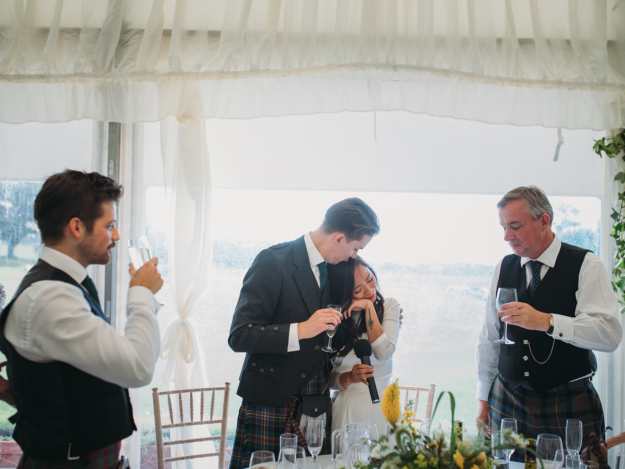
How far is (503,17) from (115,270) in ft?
8.88

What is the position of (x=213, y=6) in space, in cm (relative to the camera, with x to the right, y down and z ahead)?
(-56, -128, 272)

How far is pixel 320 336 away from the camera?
223 centimetres

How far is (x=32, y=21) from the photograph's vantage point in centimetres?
273

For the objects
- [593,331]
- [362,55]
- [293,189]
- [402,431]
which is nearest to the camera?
[402,431]

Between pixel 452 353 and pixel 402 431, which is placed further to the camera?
pixel 452 353

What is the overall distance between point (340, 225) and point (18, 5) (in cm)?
224

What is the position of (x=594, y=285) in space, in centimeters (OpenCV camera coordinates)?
(132, 24, 226)

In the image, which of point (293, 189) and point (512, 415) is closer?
point (512, 415)

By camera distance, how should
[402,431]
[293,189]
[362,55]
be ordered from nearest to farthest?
[402,431], [362,55], [293,189]

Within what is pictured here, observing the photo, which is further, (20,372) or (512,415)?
(512,415)

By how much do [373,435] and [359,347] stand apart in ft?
1.47

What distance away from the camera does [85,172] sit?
154 cm

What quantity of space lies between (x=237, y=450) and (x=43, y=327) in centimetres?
124

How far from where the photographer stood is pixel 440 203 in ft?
10.1

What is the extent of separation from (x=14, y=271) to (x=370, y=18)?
2.57 meters

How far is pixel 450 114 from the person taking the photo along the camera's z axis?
266cm

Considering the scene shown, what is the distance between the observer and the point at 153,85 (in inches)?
107

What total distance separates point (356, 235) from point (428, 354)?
4.27 ft

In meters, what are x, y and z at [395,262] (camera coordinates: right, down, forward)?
(0.54, 0.18, 3.12)

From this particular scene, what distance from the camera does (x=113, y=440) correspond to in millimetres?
1480

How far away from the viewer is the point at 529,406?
226cm

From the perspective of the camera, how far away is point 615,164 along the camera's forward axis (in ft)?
9.38
